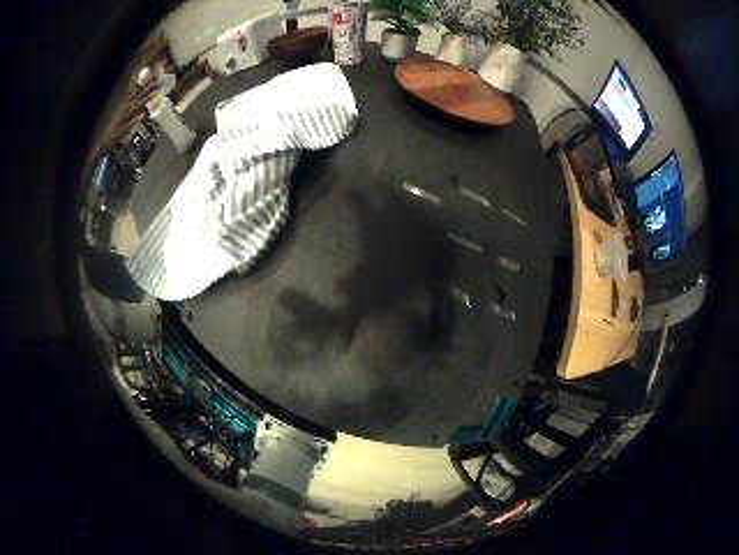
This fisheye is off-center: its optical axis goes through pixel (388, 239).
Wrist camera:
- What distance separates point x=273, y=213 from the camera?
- roughly 16.5 cm
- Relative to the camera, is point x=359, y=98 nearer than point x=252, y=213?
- no
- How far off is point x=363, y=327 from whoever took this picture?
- roughly 16.9 cm
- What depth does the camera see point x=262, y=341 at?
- roughly 14.6 cm
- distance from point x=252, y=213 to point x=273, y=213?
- roughly 2.4 cm
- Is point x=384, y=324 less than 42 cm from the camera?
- yes
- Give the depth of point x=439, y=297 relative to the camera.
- roughly 18.8 cm
